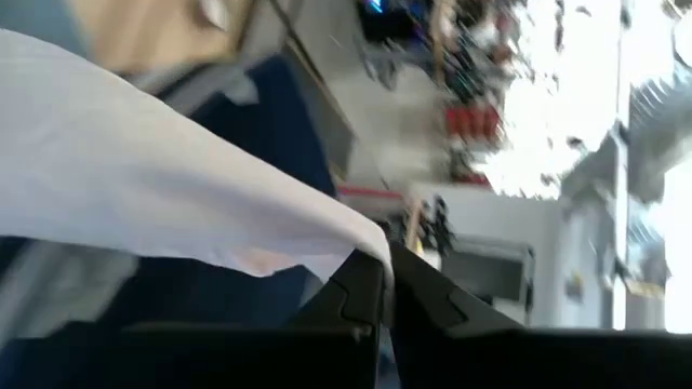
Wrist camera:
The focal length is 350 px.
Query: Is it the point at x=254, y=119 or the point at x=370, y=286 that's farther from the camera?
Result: the point at x=254, y=119
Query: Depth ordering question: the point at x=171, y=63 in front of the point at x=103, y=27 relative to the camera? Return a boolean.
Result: false
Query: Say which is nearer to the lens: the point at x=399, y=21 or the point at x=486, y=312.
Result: the point at x=486, y=312
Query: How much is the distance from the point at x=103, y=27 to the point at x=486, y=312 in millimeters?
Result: roughly 546 mm
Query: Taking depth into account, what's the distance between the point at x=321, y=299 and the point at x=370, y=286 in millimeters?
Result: roughly 11 mm
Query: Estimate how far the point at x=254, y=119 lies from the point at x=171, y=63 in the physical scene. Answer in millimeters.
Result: roughly 224 mm
